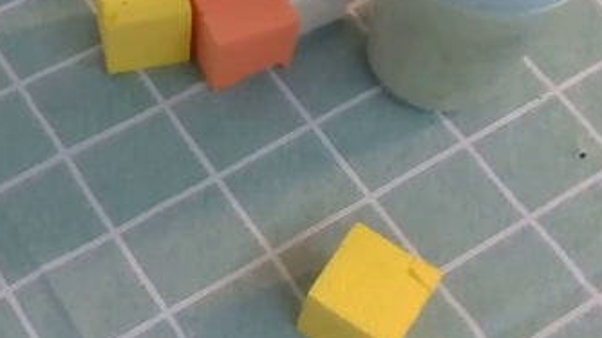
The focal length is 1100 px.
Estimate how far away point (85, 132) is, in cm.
45.2
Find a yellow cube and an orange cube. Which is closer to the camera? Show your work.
Yellow cube: at (371, 291), depth ≈ 38.1 cm
Orange cube: at (246, 24), depth ≈ 43.6 cm
Compare the depths: 38.1 < 43.6
Answer: yellow cube
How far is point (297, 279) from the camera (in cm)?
42.2
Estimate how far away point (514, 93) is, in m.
0.464
